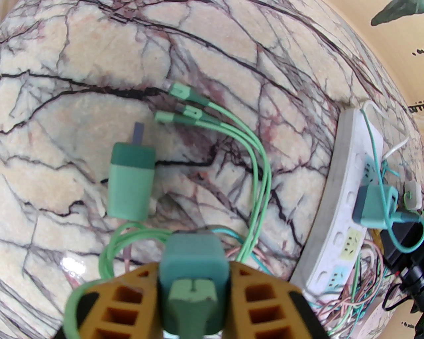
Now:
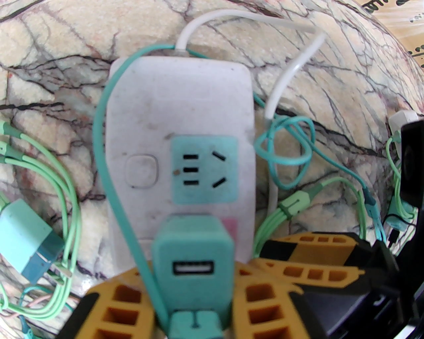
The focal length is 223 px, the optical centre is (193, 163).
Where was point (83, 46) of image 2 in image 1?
[312, 73]
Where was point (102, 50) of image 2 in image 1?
[320, 83]
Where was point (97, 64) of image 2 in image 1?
[319, 91]
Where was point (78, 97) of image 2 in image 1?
[310, 103]
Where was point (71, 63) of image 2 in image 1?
[306, 79]
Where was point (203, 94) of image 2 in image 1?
[368, 139]
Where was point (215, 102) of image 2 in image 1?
[370, 144]
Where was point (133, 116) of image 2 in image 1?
[352, 135]
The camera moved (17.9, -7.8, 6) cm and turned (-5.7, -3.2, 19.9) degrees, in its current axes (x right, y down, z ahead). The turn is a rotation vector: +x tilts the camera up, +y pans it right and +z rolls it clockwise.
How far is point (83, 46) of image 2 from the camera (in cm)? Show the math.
Same point in image 1: (312, 73)
Lens distortion: too large to triangulate
Depth ≈ 12.8 cm
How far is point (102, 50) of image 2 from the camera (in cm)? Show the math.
Same point in image 1: (320, 83)
Lens distortion: too large to triangulate
Depth ≈ 13.0 cm
